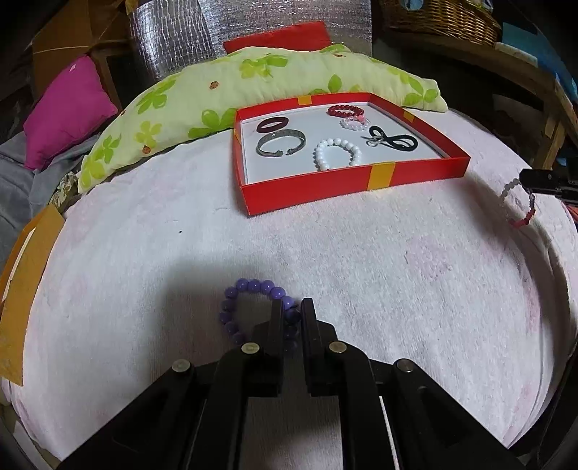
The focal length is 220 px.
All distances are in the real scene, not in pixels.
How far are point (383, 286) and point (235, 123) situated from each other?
0.297 m

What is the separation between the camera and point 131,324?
0.459ft

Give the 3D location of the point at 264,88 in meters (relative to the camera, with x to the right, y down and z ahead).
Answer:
(-0.044, -0.286, 0.321)

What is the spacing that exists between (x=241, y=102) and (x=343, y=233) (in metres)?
0.317

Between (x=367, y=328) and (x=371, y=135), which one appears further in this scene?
(x=371, y=135)

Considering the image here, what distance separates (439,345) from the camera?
107 millimetres

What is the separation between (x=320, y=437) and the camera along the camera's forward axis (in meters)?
0.089

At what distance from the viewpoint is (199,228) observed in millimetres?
198

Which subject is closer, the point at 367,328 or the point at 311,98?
the point at 367,328

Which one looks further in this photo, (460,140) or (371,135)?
(460,140)

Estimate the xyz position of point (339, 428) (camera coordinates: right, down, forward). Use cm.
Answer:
(2.8, 10.0, 9.0)

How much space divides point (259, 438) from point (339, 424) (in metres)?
0.046

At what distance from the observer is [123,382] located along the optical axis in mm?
110

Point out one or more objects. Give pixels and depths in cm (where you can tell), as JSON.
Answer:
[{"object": "black looped cord", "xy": [396, 141]}, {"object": "dark ring-shaped band", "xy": [272, 125]}, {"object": "grey metal cuff", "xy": [281, 143], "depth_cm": 27.2}, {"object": "purple bead bracelet", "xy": [253, 307]}, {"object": "small white-pink bracelet", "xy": [356, 124]}, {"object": "pink-white towel", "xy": [397, 260], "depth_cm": 14.9}]

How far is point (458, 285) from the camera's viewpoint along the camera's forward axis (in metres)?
0.128

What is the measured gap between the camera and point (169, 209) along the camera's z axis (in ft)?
0.731

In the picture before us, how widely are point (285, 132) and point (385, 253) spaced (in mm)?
221

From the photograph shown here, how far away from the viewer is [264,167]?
0.786ft
